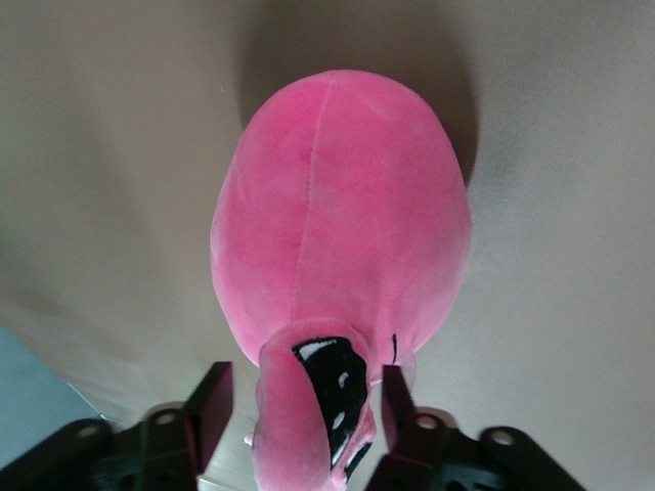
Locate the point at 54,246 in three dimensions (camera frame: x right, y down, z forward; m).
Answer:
(-0.339, -0.005, 0.484)

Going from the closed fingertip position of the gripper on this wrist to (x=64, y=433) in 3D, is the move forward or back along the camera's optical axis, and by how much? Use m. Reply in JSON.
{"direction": "back", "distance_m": 0.059}

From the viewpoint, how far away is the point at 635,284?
0.264 metres

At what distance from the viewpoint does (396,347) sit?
17.3 cm

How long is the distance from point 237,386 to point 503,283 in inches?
17.51

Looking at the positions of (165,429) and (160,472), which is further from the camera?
(165,429)

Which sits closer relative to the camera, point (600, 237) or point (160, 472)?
point (160, 472)

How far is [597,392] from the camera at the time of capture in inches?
13.85

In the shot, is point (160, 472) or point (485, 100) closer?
point (160, 472)

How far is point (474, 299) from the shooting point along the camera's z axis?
12.62 inches

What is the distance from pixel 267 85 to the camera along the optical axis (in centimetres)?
24.9

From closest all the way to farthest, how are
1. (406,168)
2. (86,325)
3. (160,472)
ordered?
1. (160,472)
2. (406,168)
3. (86,325)

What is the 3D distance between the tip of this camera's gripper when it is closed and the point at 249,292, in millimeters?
52

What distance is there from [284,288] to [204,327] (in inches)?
15.00

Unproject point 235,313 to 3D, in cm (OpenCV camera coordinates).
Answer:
(-4.5, 3.1, 19.0)

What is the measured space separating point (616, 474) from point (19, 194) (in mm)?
722

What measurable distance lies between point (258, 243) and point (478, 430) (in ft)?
1.369

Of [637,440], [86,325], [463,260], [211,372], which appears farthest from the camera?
[86,325]

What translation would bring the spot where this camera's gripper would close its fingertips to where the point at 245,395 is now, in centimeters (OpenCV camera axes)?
(-12.3, 16.5, 45.3)

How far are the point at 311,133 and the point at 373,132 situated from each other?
26 millimetres

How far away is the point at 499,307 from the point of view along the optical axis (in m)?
0.318

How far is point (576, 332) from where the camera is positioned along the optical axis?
1.019 feet

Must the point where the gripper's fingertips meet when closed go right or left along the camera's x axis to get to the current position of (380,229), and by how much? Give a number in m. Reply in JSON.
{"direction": "right", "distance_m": 0.030}

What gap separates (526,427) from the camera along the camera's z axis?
427 mm

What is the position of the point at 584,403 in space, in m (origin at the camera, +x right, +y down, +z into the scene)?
(0.238, 0.144, 0.368)

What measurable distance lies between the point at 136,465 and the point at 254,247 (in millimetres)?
93

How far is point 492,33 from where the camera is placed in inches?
7.60
